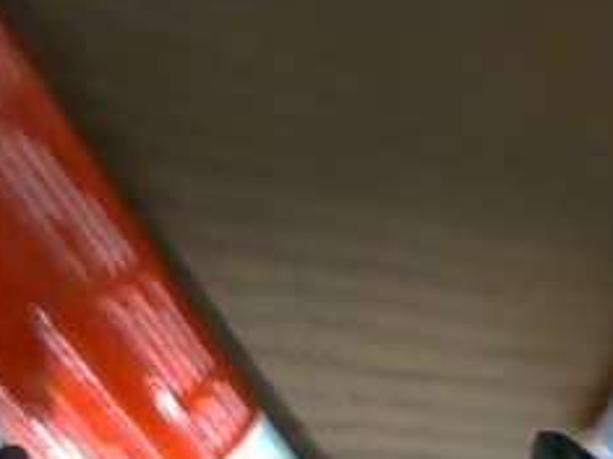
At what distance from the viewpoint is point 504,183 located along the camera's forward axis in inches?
5.61

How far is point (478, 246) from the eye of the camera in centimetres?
14.4

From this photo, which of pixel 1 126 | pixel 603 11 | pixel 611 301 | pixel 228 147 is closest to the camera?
pixel 1 126

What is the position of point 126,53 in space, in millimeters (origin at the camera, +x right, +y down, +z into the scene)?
(-24, -23, 109)

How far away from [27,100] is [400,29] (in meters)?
0.056

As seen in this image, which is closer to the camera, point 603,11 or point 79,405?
point 79,405

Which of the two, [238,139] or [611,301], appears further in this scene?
[611,301]

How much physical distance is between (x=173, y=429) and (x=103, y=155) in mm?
39

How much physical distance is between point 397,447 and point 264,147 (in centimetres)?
6.1

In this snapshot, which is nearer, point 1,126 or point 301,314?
point 1,126

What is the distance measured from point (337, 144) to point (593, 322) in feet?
0.218

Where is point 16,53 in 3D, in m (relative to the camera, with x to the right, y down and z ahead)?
(-0.035, -0.021, 0.099)

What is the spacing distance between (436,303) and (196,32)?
0.203ft

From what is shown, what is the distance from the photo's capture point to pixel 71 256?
106 mm

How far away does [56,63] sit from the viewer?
4.18 inches

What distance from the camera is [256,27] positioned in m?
0.116

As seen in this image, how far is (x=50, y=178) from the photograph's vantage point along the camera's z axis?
10.3 cm

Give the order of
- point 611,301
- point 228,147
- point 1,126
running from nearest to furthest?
point 1,126 < point 228,147 < point 611,301

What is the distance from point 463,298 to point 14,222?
0.254 ft

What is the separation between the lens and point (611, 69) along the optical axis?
14.5 centimetres

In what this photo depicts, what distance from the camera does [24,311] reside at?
0.344ft

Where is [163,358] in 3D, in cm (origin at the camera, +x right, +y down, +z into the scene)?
(-2.0, 1.8, 11.5)

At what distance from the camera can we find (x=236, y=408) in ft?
0.408
